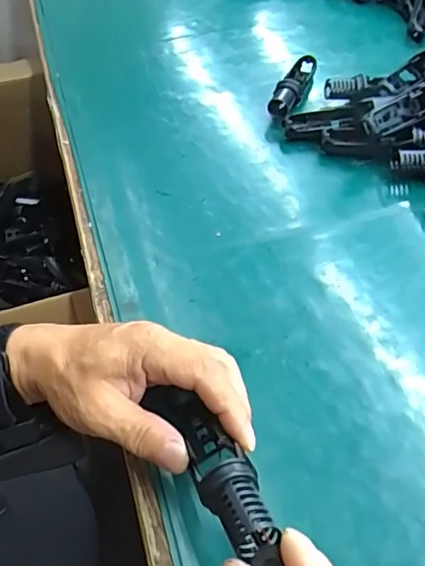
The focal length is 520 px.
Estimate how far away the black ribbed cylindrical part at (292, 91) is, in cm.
59.8
